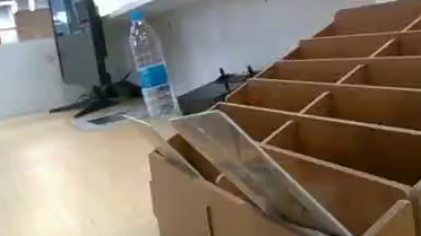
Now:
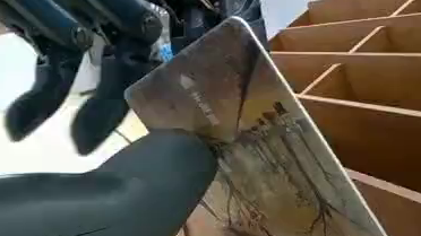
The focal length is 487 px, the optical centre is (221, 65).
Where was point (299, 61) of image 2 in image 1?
[295, 88]
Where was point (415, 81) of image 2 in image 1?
[384, 107]
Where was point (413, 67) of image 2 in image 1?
[382, 96]
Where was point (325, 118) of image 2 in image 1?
[317, 130]
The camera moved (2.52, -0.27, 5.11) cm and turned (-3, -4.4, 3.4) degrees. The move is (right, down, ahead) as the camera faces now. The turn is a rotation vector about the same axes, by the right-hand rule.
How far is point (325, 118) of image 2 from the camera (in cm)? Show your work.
Same point in image 1: (317, 130)
Lens distortion: small
With the camera's turn undone = (317, 130) rotated by (3, 4.4, -3.4) degrees = (359, 98)
Parallax in x = 359 - 325 = 34 px
Pixels from centre = 359 - 221 = 138 px
Depth = (focal length * move right - pixels from centre * move ahead) / parallax = (487 * 2.52 - 138 * 5.11) / 34 = (1227.24 - 705.18) / 34 = 522.06 / 34 = 15.4 cm
